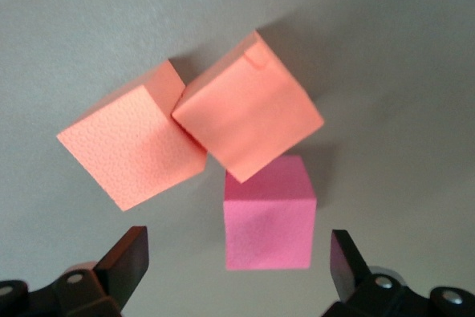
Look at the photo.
Operator: Distance from the end of the fingers to the orange block at (x=245, y=108), please. No need to be exact.
Robot: 73mm.
Operator: Distance from the end of the fingers to the pinkish-red block at (x=269, y=209), please. No need to be exact.
Robot: 40mm.
